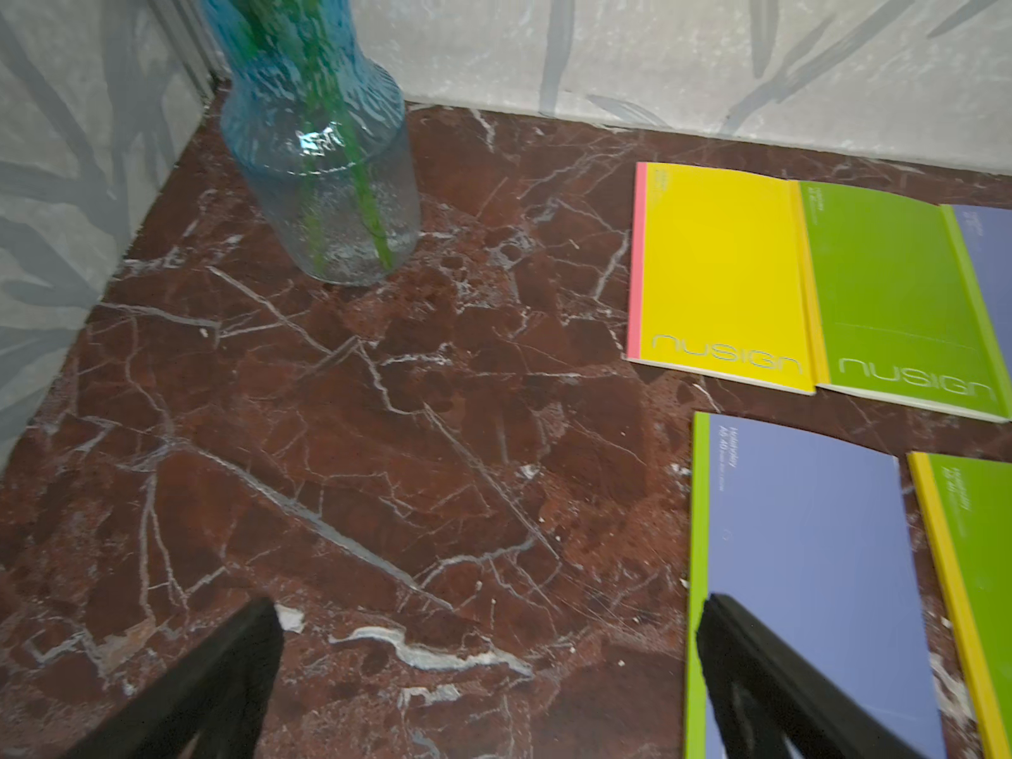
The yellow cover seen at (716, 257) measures 150 mm across.
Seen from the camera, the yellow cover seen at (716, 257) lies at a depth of 383 mm.
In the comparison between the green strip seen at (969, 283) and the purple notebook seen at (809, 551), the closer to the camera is the purple notebook.
